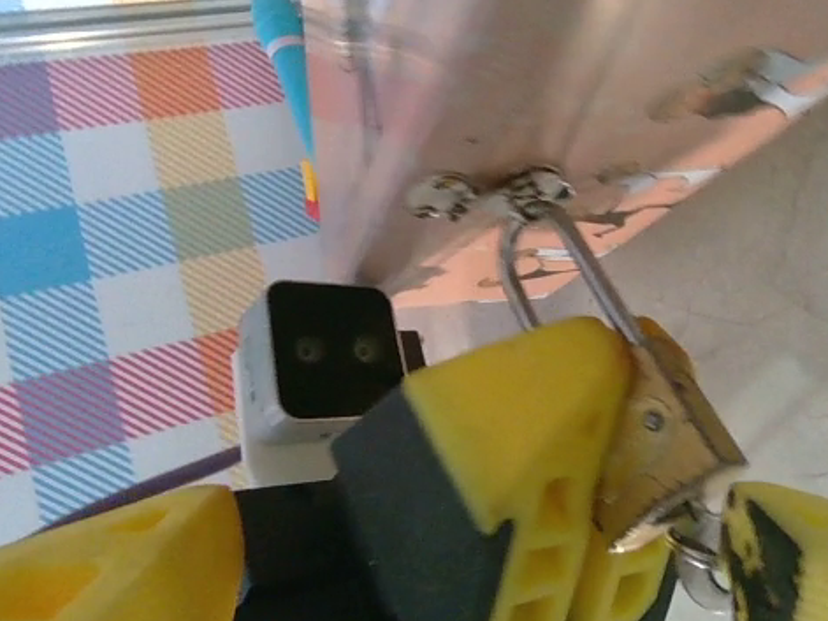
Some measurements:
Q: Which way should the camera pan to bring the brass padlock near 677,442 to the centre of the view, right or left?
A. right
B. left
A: A
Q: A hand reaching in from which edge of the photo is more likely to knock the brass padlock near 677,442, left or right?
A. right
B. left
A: A
